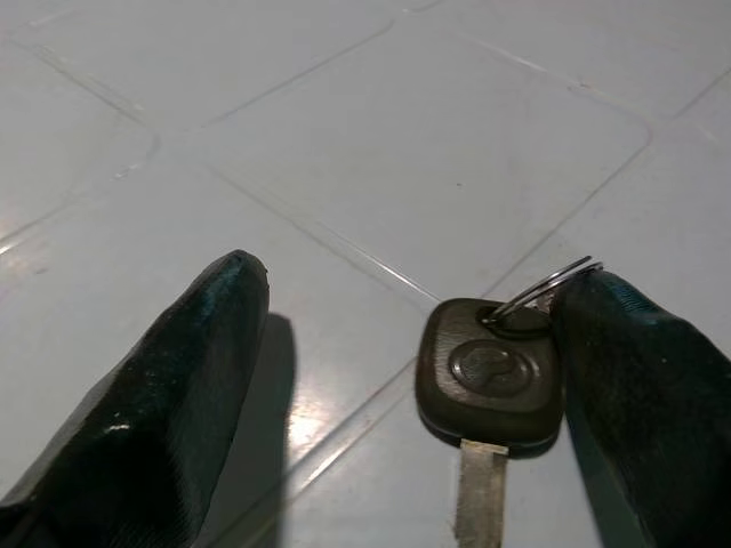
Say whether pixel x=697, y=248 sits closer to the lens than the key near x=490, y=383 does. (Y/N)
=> N.
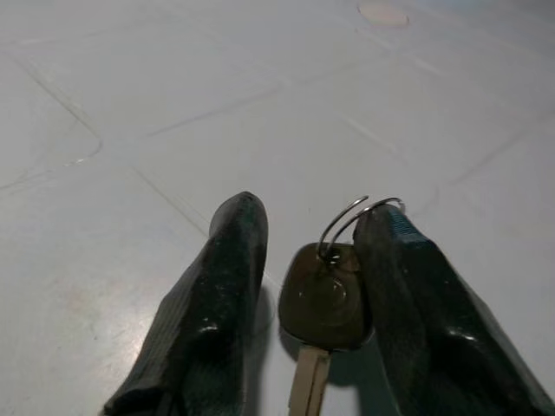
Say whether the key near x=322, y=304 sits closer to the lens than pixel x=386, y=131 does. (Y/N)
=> Y.
